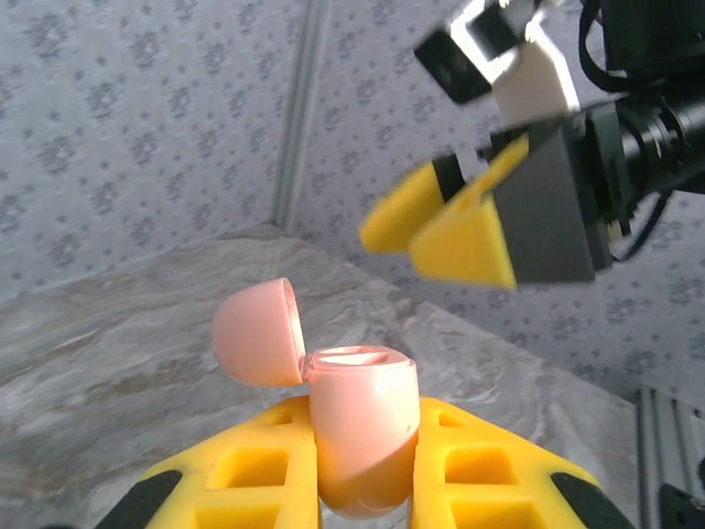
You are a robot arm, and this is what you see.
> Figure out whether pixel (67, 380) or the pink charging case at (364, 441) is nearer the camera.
The pink charging case at (364, 441)
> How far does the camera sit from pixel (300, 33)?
77.3 cm
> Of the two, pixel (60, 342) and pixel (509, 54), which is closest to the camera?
Pixel (509, 54)
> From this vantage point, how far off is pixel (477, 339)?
67.7 cm
